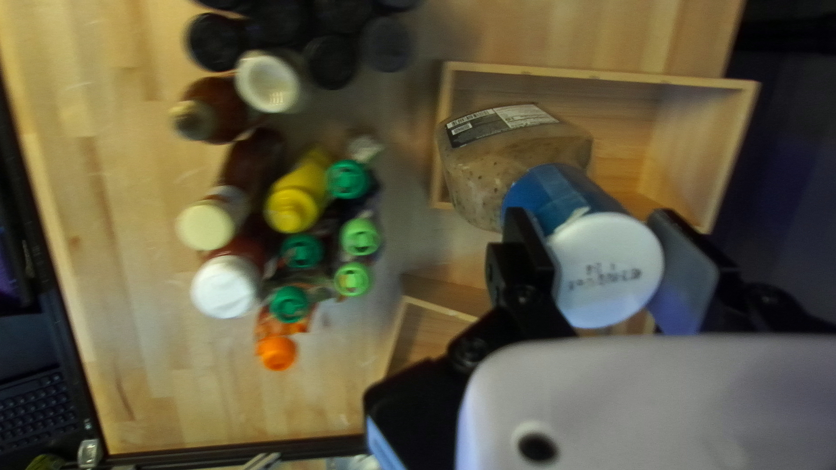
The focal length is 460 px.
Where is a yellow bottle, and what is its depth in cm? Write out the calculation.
Location: (297, 198)
Edge pixels: (284, 175), (321, 212)
Size in pixels = sqrt((321 - 284)^2 + (212 - 175)^2) = 52 px
Actual size ≈ 4.6 cm
Depth = focal length * actual size / size in pixels = 460 * 4.6 / 52 = 40.7 cm
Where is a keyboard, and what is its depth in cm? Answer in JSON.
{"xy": [39, 413], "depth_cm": 81.2}
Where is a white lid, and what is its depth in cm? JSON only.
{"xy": [605, 247], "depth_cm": 15.0}
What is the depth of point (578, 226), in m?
0.15
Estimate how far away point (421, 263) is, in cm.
57.5
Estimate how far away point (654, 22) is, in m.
0.49
